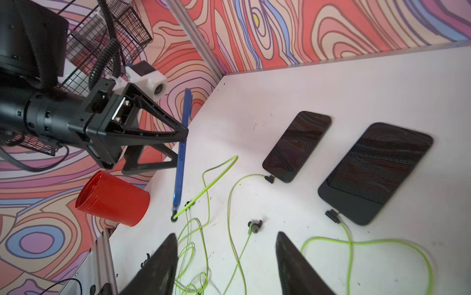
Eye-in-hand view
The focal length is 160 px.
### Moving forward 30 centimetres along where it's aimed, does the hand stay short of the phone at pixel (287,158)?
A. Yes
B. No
B

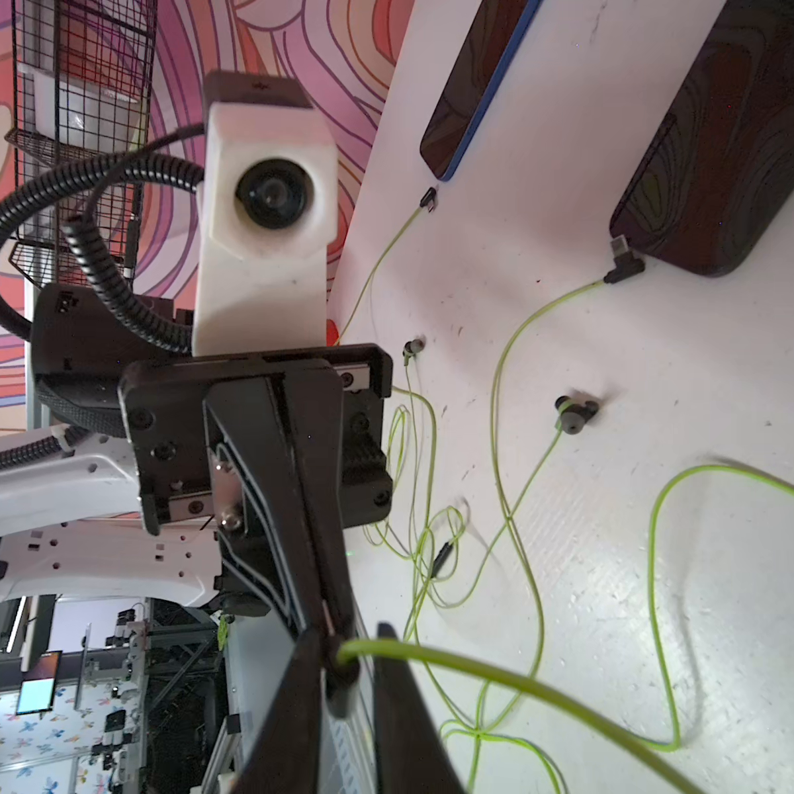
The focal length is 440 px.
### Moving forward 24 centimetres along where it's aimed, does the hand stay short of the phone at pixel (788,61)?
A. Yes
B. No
B

